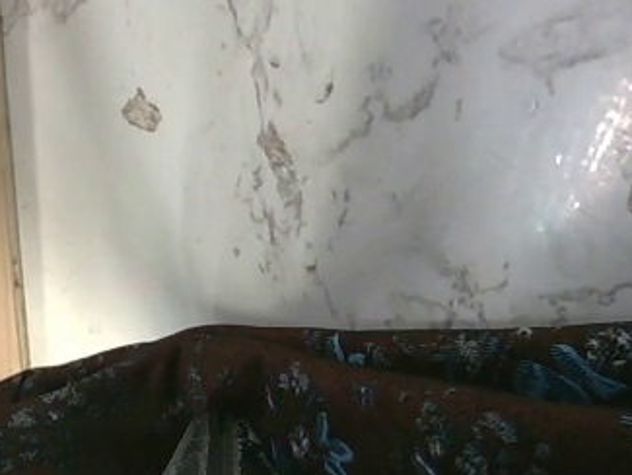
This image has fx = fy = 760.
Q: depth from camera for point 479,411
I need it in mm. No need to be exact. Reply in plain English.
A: The camera is separated from point 479,411 by 100 millimetres.
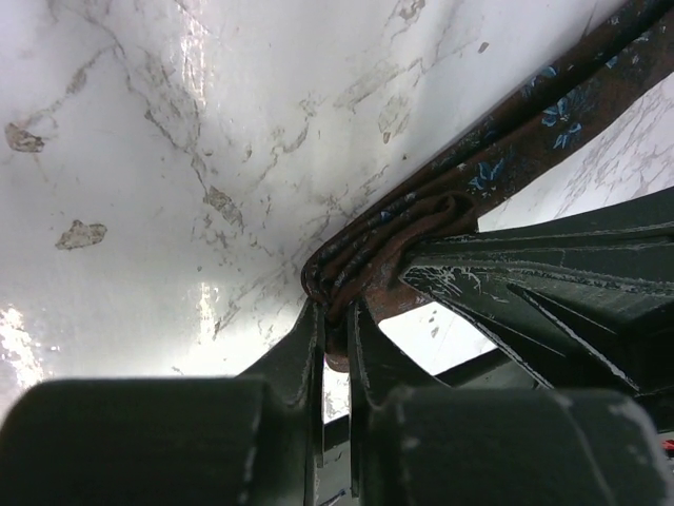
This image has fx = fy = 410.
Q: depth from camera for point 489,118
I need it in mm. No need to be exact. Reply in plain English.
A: The camera is separated from point 489,118 by 148 millimetres.
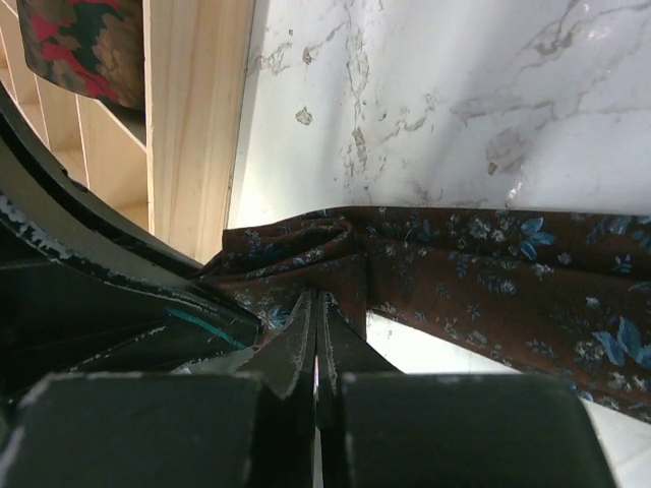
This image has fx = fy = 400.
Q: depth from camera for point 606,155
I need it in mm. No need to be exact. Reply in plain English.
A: The camera is separated from point 606,155 by 102 millimetres.
